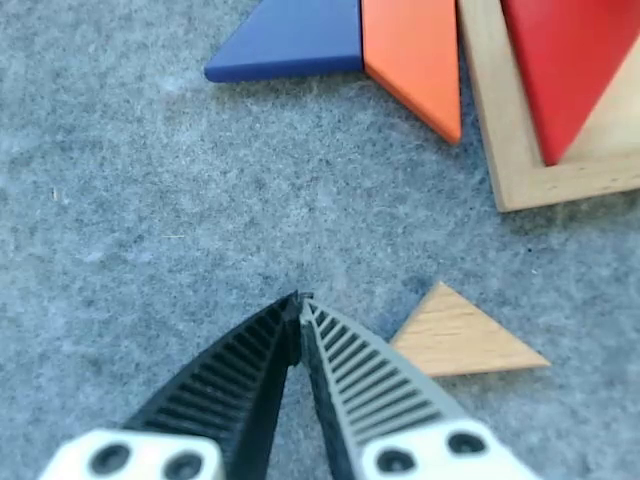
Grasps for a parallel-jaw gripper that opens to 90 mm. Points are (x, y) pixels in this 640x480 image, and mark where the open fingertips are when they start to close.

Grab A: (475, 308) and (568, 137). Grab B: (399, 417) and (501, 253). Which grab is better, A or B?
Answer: B

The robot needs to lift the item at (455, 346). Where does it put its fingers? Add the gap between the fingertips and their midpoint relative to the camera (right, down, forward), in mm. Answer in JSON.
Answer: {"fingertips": [[407, 416], [502, 259]], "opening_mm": 48, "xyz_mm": [36, 26, 120]}

